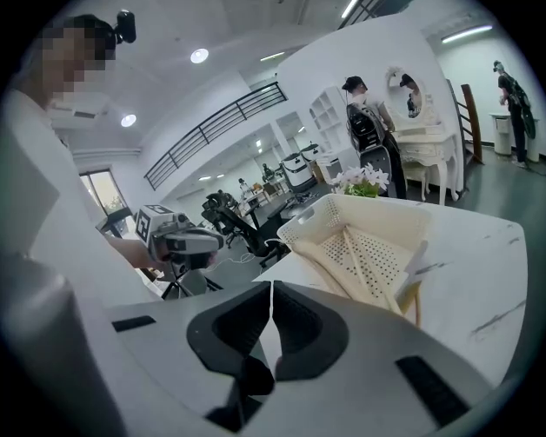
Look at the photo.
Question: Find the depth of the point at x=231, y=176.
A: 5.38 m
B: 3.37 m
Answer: A

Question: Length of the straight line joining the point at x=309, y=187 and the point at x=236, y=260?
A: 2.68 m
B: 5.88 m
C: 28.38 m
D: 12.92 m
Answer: A

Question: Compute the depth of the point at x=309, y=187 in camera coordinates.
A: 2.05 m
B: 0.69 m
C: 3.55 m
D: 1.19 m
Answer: C

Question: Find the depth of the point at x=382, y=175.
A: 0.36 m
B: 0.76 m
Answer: A

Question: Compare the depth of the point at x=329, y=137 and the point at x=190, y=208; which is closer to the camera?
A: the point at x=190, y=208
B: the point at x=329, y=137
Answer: B

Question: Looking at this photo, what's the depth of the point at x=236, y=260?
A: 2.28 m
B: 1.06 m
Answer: A

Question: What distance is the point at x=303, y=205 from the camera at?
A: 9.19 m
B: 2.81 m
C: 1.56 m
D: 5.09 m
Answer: B

